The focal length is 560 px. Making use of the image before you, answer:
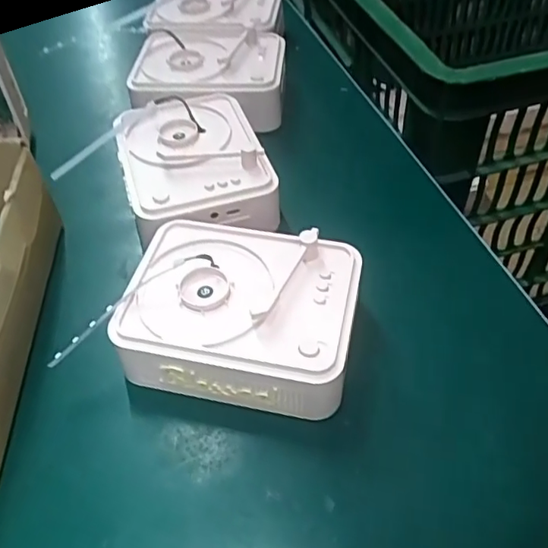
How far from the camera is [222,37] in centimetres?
49.2

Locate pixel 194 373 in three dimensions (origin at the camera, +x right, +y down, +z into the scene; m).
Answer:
(-0.041, 0.051, 0.290)

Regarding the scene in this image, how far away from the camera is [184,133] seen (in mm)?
408

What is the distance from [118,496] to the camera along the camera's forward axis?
27.8cm

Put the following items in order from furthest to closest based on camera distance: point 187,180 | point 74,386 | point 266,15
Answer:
1. point 266,15
2. point 187,180
3. point 74,386

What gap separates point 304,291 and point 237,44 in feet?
0.92

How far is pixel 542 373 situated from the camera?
1.032ft

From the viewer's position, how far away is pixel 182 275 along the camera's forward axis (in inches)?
12.35

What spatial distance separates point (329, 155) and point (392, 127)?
0.220 feet

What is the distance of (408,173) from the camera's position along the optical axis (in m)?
0.45

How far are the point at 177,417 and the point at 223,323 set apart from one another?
58 mm

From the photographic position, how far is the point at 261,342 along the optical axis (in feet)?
0.94

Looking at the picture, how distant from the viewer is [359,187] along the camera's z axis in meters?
0.47

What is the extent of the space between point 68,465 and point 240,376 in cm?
10.1

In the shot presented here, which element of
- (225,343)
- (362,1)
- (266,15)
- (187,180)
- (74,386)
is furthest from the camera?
(266,15)

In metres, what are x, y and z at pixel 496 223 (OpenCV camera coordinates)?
(0.204, -0.046, 0.512)

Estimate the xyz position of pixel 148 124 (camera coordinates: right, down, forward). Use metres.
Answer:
(-0.094, -0.112, 0.417)

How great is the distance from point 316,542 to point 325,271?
13.8 cm

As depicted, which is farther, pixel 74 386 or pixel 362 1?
pixel 362 1

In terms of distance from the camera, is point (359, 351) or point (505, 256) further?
point (505, 256)

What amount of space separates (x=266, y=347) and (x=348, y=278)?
66mm

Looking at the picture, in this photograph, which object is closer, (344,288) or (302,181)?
(344,288)

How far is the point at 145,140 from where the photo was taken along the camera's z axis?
0.40 metres
